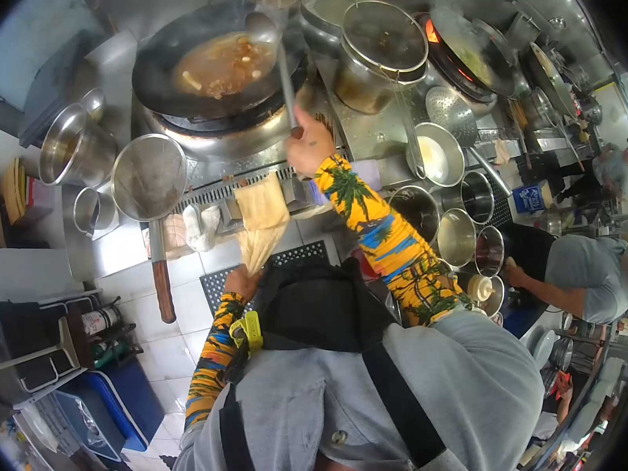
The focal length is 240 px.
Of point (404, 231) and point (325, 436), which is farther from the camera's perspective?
point (404, 231)

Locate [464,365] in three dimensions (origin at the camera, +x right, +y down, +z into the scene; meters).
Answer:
(0.133, 0.112, 0.155)

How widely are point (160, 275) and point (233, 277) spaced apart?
0.177 metres

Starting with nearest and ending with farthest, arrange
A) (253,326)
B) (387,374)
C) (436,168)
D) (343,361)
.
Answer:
(387,374), (343,361), (253,326), (436,168)

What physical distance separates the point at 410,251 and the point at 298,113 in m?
0.282

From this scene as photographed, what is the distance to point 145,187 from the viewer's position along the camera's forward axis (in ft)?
1.828

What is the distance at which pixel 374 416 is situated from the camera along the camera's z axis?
0.146m

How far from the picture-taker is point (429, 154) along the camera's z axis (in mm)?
630

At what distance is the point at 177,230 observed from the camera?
532 millimetres

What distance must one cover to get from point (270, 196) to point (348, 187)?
279mm

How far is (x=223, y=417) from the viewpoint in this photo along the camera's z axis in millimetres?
179

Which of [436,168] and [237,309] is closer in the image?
[237,309]

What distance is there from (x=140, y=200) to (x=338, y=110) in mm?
635

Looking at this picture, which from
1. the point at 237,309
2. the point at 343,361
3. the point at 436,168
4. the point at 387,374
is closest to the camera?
the point at 387,374

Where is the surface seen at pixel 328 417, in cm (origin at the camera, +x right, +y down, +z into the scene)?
(1.4, 15.3, 15.9)

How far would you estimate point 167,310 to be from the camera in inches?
16.98

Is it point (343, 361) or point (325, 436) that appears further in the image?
point (343, 361)

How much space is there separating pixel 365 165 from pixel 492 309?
65.9 cm

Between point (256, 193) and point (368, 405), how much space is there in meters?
0.506

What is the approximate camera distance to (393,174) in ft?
2.218

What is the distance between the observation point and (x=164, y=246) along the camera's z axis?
1.644 ft

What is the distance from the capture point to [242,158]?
63.8 cm

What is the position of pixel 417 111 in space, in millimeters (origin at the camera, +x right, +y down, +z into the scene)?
(351, -413, 676)
